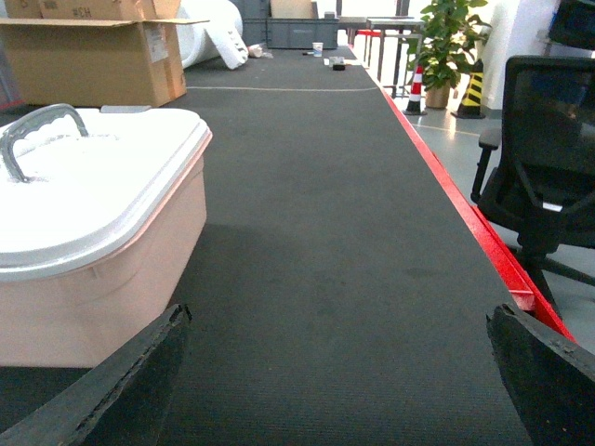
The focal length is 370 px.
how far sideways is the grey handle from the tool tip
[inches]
left 10.1
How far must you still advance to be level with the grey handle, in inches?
10.9
